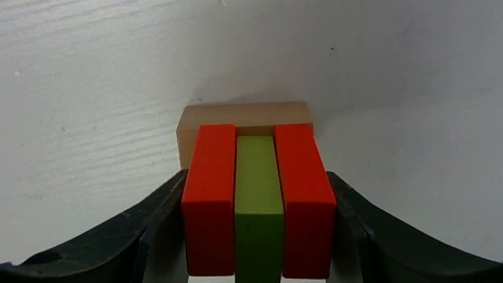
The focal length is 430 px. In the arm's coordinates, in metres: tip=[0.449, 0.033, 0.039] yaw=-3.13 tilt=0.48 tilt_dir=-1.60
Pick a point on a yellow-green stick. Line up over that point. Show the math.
Yellow-green stick: at (259, 209)
Where the gripper would land: (254, 180)
Offset right in the picture ≈ 0.001 m
Offset up in the picture ≈ 0.013 m (as if seen from straight overhead; perspective puts the point's pixel below the landing spot)
Picture right, in the arm's axes = (cos(yaw), sin(yaw)) = (cos(-3.13), sin(-3.13)) = (-1.000, -0.012)
Picture up, in the arm's axes = (-sin(yaw), cos(yaw)) = (0.012, -1.000)
Move = offset right · picture right + offset up · picture up = 0.001 · (-1.000, -0.012) + 0.013 · (0.012, -1.000) = (-0.001, -0.013) m
Target = tip + move = (0.449, 0.033) + (-0.001, -0.013) = (0.448, 0.020) m
Distance to move = √((-0.001)² + (-0.013)²) = 0.013 m
Lined up to begin with (within 0.02 m)? 0.013 < 0.02, so yes
